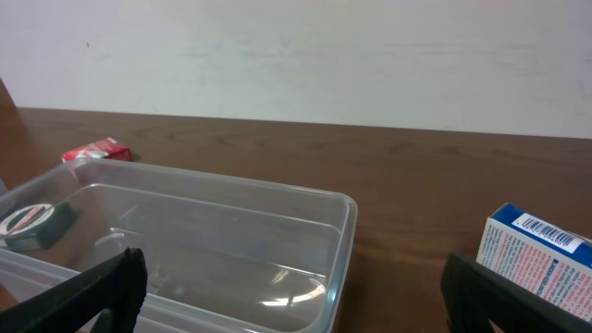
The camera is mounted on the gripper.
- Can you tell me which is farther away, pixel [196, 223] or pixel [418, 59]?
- Pixel [418, 59] lies farther out.
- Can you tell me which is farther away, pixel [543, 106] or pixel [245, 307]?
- Pixel [543, 106] lies farther out.
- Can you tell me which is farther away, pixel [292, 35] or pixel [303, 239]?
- Pixel [292, 35] lies farther out.
